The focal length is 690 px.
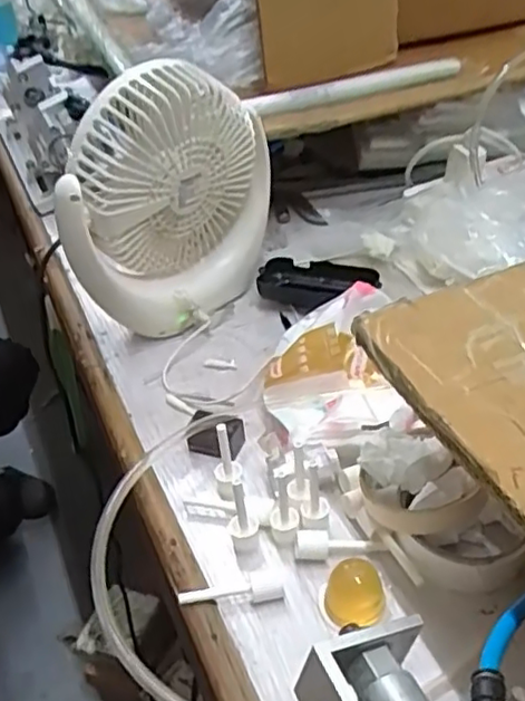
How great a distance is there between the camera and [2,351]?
1.217 metres

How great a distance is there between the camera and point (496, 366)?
36.1cm

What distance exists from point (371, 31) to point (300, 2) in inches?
3.87

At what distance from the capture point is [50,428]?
1.623 meters

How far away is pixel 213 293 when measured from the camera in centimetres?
66.5

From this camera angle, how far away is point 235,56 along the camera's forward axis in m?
0.707

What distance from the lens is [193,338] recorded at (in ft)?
2.049

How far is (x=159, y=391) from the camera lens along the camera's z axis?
58.5 centimetres

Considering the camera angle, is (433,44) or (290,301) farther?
(433,44)

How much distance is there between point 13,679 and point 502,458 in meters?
1.106

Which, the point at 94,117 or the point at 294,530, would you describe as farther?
the point at 94,117

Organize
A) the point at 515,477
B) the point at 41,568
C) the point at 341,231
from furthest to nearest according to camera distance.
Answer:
the point at 41,568, the point at 341,231, the point at 515,477

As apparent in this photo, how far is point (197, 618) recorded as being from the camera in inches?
16.21

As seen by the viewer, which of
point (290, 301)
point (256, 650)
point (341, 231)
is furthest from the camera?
point (341, 231)

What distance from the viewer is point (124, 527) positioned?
3.523 feet

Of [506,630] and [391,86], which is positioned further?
[391,86]

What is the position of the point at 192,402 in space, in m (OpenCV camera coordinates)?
(-0.057, 0.043, 0.563)

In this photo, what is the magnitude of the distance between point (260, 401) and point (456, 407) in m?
0.223

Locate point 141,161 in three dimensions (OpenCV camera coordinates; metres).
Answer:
(-0.093, -0.145, 0.553)

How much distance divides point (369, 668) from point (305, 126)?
0.533 meters

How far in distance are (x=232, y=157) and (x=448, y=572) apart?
1.264ft

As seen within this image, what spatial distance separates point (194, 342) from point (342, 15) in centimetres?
38.7

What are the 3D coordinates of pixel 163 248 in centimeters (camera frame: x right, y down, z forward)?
(-8.6, -8.8, 61.7)
